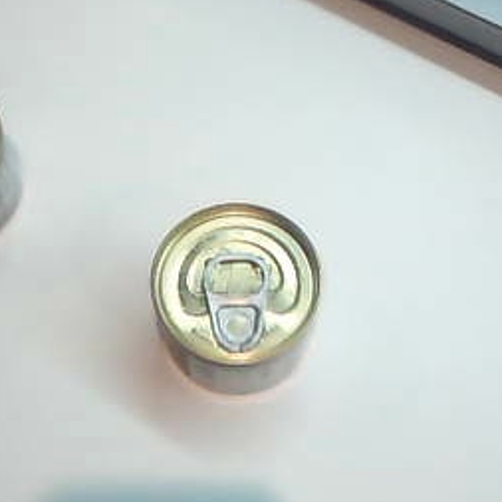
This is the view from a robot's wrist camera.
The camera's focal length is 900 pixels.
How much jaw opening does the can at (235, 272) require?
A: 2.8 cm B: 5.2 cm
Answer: B: 5.2 cm
